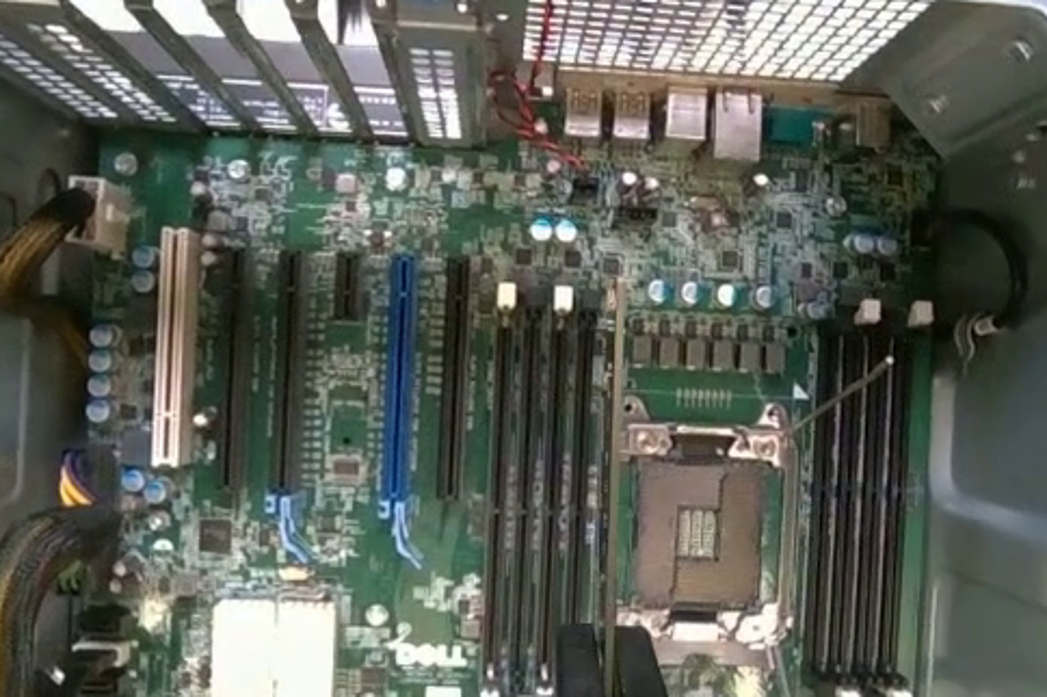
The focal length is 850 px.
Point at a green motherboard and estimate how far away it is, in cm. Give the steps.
Position in the image: (431, 325)
Endpoints: (119, 480), (821, 458)
Span in pixels = sqrt((821 - 119)^2 + (480 - 458)^2) = 702 px
Physical span ≈ 26.5 cm
Depth = focal length * physical span / span in pixels = 850 * 26.5 / 702 = 32.1 cm
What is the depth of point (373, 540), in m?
0.323
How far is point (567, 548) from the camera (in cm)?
32.5
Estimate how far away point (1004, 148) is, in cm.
27.0
